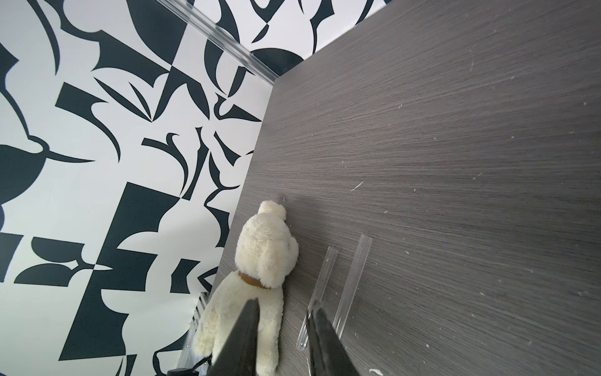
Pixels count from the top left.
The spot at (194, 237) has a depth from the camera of 653 mm.
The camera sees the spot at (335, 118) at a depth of 416 mm.
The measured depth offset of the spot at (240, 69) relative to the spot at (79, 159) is 209 mm.
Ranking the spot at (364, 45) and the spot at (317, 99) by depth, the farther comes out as the spot at (317, 99).
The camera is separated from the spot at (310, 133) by 469 mm.
